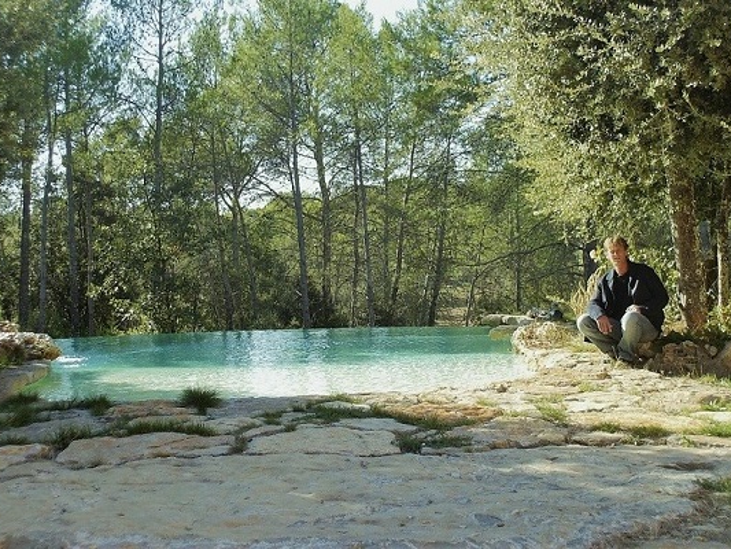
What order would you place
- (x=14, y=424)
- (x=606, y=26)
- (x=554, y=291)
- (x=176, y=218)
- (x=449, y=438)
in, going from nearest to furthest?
1. (x=449, y=438)
2. (x=14, y=424)
3. (x=606, y=26)
4. (x=176, y=218)
5. (x=554, y=291)

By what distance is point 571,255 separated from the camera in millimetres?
20550

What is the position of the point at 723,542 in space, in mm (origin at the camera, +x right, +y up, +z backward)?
(857, -642, -1591)

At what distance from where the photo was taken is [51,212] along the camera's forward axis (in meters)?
20.3

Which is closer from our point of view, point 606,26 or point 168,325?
point 606,26

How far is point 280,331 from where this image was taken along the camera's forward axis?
14974mm

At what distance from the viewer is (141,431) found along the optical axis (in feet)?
10.1

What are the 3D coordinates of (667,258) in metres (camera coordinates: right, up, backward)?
(3.44, 0.18, -7.56)

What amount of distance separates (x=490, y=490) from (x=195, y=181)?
17.9 metres

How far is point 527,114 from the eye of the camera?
611 centimetres

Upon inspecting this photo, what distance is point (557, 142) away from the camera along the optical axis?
6.12 m

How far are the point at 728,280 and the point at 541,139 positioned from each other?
2237 mm

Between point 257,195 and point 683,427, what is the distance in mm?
19209

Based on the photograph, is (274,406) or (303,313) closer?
(274,406)

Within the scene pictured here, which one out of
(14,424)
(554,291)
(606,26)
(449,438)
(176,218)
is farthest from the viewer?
(554,291)

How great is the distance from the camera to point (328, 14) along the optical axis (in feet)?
61.4

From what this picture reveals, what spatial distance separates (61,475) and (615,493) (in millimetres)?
1827

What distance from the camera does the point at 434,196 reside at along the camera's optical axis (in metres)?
21.2

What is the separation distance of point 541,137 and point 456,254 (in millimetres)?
17754

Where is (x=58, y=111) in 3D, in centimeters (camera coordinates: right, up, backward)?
(-834, 441, -1752)

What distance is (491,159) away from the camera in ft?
65.3

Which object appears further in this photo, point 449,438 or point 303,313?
point 303,313

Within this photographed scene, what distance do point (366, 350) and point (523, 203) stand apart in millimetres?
10252
